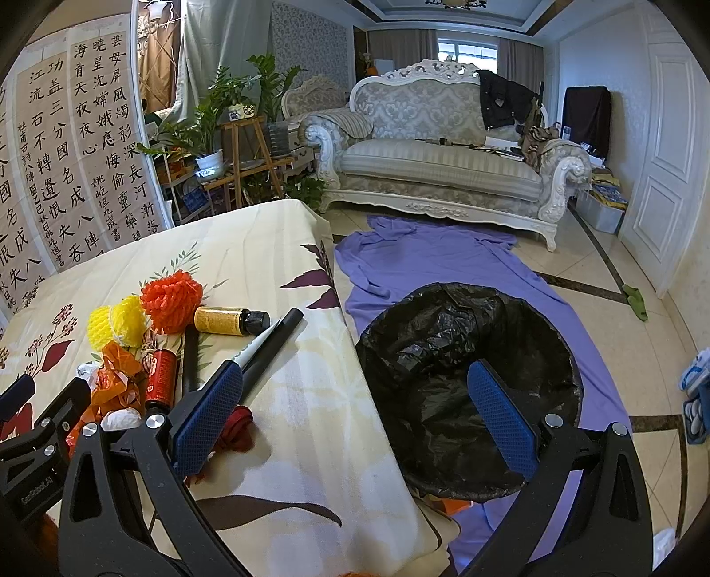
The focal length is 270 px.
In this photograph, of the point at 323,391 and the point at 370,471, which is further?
the point at 323,391

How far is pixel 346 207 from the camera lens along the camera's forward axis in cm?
190.5

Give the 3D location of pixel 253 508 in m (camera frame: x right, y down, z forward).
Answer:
(-0.061, 0.132, 0.114)

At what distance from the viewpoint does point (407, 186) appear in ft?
5.19

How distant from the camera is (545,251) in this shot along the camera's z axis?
4.671 ft

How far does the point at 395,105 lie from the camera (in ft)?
5.95

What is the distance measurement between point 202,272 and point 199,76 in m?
1.57

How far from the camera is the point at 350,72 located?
12.293 ft

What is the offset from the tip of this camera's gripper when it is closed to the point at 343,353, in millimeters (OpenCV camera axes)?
(-11, 15, 78)

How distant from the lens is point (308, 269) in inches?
11.56

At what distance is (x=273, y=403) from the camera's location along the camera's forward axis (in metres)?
0.17

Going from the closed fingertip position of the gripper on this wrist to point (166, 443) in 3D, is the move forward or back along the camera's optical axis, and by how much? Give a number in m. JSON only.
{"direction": "back", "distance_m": 0.077}

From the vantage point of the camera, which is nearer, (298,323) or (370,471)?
(370,471)

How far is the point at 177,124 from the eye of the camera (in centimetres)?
103.0

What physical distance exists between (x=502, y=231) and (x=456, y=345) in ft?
5.08

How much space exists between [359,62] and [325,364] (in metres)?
5.59

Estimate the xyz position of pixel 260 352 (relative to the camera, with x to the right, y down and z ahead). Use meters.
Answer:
(-0.073, 0.050, 0.198)

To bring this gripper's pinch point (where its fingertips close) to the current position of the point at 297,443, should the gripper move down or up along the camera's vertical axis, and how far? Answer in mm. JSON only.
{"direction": "down", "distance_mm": 63}

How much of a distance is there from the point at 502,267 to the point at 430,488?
4.414 feet

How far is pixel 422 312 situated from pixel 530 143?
1.76 m

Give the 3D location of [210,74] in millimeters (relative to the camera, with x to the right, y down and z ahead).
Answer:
(-851, -1241, 1067)

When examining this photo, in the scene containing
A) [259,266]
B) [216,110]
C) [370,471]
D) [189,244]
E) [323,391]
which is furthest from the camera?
[216,110]

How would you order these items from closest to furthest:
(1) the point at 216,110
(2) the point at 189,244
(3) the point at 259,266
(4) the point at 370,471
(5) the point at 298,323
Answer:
(4) the point at 370,471 < (5) the point at 298,323 < (3) the point at 259,266 < (2) the point at 189,244 < (1) the point at 216,110

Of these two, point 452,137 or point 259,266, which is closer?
point 259,266

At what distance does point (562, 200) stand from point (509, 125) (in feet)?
2.51

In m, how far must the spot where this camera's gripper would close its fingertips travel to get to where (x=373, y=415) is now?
0.06

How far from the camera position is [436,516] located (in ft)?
0.72
